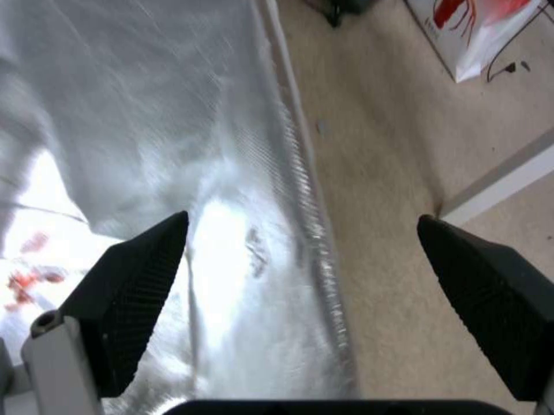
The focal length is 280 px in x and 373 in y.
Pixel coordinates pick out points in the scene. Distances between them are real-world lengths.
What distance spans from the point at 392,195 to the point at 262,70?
312 millimetres

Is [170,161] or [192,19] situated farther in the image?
[192,19]

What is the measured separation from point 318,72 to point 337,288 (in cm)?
36.1

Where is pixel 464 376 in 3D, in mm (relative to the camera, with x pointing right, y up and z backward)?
(302, -200, -443)

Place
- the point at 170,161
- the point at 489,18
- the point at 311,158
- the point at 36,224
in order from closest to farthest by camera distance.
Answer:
1. the point at 36,224
2. the point at 170,161
3. the point at 311,158
4. the point at 489,18

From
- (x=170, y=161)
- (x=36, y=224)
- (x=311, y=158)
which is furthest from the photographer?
(x=311, y=158)

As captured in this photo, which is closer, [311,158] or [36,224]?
[36,224]

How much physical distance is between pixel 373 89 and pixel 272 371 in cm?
53.5

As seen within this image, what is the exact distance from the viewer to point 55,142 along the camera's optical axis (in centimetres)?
33.9

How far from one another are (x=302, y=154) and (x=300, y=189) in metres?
0.059

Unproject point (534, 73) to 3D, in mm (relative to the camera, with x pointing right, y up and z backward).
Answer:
(1058, 424, -1128)

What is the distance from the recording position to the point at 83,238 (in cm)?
31.1

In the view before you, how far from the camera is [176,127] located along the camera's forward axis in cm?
41.7

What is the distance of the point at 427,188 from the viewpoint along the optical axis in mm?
598

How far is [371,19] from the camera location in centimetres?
76.8

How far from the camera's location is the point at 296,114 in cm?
52.4

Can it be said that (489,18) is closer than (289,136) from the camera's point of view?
No

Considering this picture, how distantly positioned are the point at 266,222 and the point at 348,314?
15.7 cm

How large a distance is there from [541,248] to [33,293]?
0.972 metres

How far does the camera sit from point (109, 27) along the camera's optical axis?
0.437 meters

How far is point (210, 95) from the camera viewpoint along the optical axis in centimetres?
46.5

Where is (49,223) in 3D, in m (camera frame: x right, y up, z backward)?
(-0.251, -0.011, -0.303)

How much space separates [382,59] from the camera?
718 millimetres
